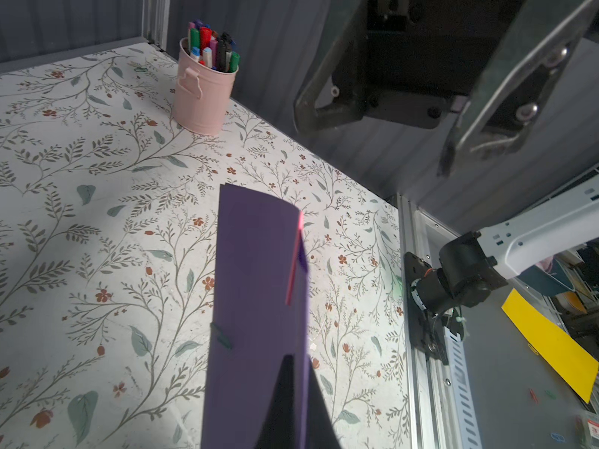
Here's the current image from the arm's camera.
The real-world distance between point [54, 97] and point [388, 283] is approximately 23.9 inches.
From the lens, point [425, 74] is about 5.8 inches away.
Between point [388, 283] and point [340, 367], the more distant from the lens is point [388, 283].
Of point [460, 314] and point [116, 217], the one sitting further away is point [460, 314].
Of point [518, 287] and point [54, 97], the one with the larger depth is point [518, 287].
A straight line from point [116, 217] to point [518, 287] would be 37.7 inches long.
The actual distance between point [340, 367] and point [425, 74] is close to 12.6 inches.
